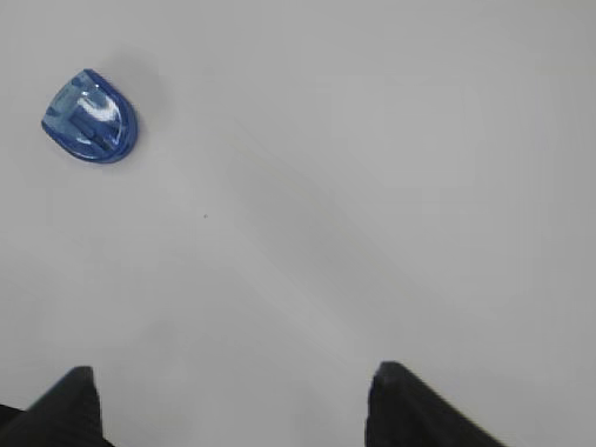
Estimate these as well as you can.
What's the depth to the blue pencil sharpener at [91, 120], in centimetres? about 26.6 centimetres
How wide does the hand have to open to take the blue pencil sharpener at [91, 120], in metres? about 0.041 metres
